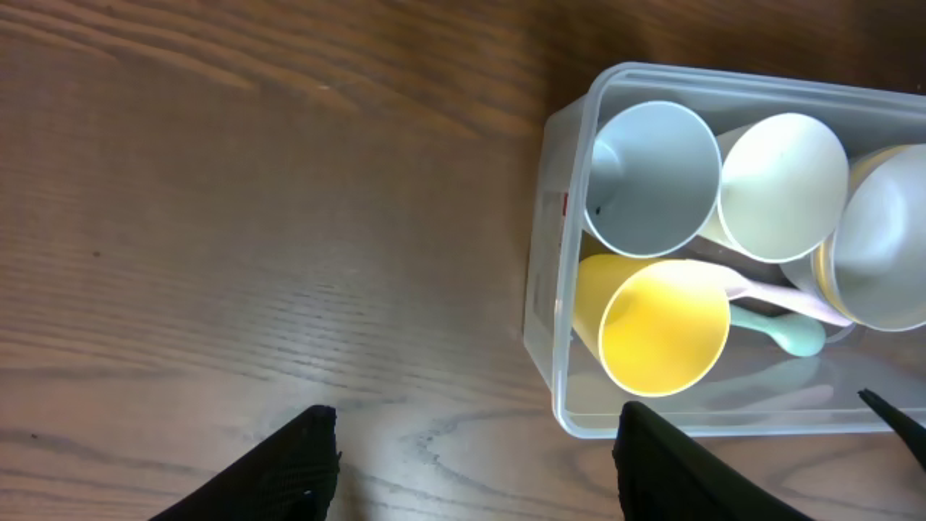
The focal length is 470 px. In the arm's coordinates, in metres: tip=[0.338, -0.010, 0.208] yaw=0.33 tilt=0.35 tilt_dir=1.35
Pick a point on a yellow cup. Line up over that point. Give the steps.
Yellow cup: pixel (664, 326)
Where the gripper would land: (403, 259)
Error right in the image: about 0.154 m
Error up in the image: about -0.036 m
Image right, in the arm's axes = (cos(yaw), sin(yaw)) = (cos(0.33), sin(0.33)) = (0.946, 0.324)
Image up, in the arm's axes = (-sin(yaw), cos(yaw)) = (-0.324, 0.946)
Move = error right * image right + error up * image up = 0.154 * (0.946, 0.324) + (-0.036) * (-0.324, 0.946) = (0.157, 0.016) m
Goal = tip + move = (0.338, -0.010) + (0.157, 0.016) = (0.495, 0.006) m
Length of the move = sqrt(0.157^2 + 0.016^2) = 0.158 m
Lined up to begin with (within 0.02 m)? 0.158 >= 0.02, so no
